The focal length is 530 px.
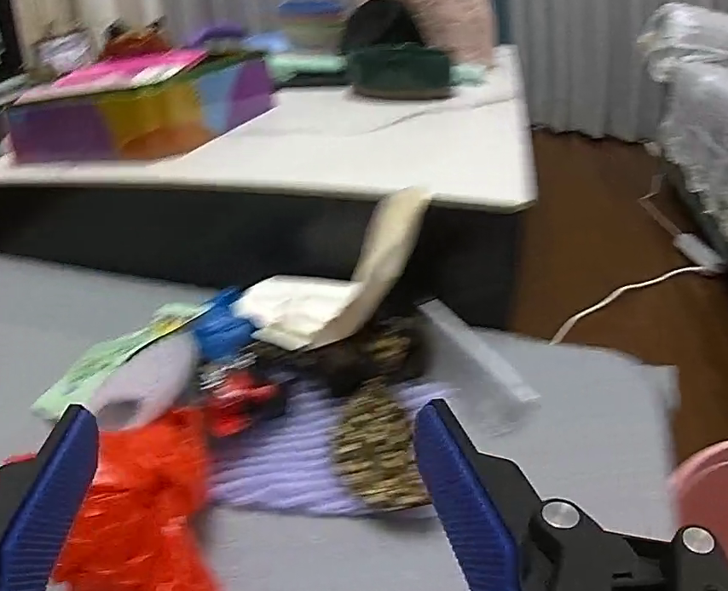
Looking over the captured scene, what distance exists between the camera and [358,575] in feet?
0.717

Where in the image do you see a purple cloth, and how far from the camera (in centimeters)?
(298,473), 26.4 centimeters

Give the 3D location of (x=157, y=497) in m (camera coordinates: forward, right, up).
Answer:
(0.190, -0.081, -0.084)

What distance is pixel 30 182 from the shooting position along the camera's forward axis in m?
0.430

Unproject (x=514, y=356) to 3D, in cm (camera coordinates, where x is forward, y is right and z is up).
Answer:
(34.8, 10.4, -4.1)

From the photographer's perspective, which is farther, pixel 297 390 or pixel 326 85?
pixel 326 85

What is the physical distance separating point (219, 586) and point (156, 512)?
5.6 centimetres

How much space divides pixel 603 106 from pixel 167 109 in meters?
1.990

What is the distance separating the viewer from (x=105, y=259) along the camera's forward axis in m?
0.448

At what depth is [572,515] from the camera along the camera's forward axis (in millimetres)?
78

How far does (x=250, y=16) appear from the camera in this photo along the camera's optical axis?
2040 mm

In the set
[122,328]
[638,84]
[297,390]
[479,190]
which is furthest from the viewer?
[638,84]

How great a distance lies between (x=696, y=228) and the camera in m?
1.206

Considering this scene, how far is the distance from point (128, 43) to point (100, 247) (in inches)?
10.80

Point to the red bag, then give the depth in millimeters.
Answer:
(145, 541), 175 millimeters

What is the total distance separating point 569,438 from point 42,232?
1.656ft

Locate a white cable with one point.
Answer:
(660,279)

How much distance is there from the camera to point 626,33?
1709mm

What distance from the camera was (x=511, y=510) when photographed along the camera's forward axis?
0.269ft
